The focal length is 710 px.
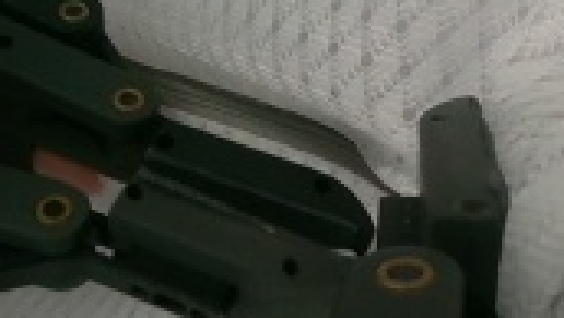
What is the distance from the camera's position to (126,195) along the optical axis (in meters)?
0.118

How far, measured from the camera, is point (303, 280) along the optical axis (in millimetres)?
113

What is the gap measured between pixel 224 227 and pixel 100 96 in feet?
0.110

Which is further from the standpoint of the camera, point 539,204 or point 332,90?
point 332,90

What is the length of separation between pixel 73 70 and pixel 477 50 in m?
0.070

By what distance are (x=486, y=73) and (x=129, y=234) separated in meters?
0.063

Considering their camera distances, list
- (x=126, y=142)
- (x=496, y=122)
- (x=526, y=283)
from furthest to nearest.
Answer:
1. (x=126, y=142)
2. (x=496, y=122)
3. (x=526, y=283)

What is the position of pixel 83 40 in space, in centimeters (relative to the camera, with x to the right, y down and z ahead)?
(-3.6, -2.2, 14.0)

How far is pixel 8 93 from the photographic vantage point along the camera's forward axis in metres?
0.134

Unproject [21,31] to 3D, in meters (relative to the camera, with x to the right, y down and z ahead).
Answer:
(-0.045, -0.023, 0.134)

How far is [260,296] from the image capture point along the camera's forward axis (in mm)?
116

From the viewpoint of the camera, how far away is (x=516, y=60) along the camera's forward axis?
0.112 metres

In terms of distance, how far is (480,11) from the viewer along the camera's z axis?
0.123 m

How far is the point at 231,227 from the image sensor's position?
0.379ft

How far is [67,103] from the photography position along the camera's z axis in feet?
0.423

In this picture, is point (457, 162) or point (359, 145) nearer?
point (457, 162)

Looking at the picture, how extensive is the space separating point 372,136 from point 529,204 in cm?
5.6

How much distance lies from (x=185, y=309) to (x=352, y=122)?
45 mm

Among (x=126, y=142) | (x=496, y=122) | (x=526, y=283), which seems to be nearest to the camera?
(x=526, y=283)

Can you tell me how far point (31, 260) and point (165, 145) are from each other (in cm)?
2.7

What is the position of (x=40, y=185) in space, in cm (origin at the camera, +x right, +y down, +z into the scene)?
(-3.6, 0.4, 11.8)

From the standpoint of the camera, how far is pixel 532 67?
4.26 inches

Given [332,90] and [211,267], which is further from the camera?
[332,90]
